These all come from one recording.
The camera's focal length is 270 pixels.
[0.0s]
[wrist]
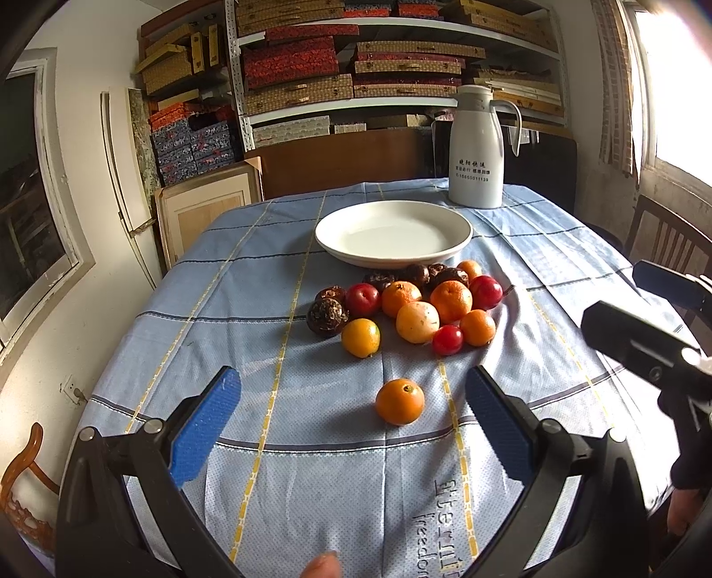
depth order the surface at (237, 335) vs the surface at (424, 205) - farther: the surface at (424, 205)
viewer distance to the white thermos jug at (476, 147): 50.6 cm
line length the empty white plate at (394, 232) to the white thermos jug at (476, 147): 30.2 cm
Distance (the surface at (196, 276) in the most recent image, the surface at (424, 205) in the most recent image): 46.0 cm
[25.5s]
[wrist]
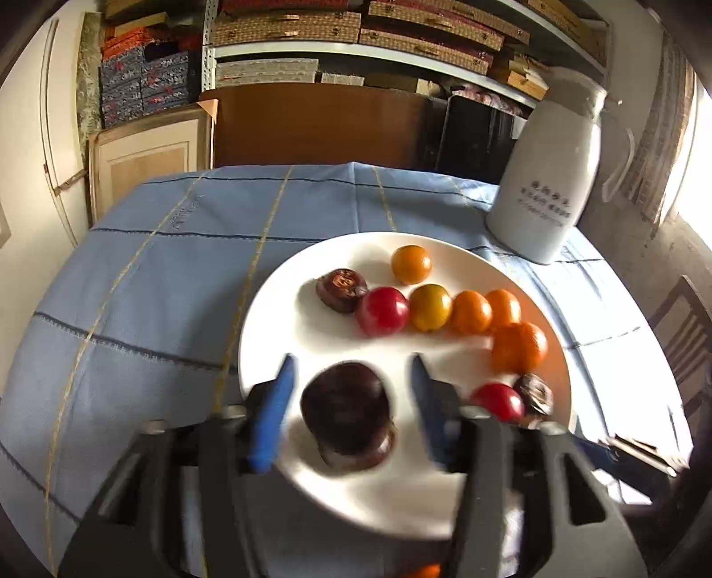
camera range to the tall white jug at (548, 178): 27.3 cm
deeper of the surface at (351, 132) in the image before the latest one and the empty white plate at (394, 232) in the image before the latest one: the surface at (351, 132) in the image before the latest one
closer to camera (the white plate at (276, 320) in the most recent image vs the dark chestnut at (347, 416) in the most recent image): the dark chestnut
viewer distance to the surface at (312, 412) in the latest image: 11.0 cm
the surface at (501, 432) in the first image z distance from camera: 7.6 cm
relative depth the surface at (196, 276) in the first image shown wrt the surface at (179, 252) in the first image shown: -87.5 cm
